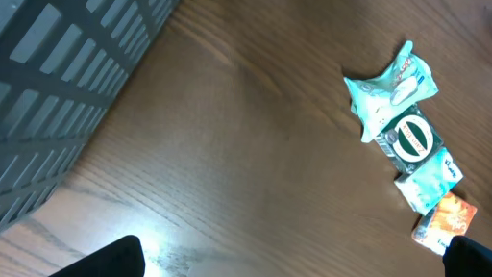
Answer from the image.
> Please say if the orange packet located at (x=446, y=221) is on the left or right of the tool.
right
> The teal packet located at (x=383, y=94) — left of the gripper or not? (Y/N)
N
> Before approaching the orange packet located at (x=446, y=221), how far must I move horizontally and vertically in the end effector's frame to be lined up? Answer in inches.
right 7.4 inches, down 7.1 inches
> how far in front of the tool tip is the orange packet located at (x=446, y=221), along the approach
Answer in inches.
9.0 inches
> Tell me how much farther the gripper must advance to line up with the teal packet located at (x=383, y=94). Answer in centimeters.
26.9 centimeters
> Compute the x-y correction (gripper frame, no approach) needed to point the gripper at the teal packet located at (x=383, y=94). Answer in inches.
right 4.1 inches, down 1.3 inches
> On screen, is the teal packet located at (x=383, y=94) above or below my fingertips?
above
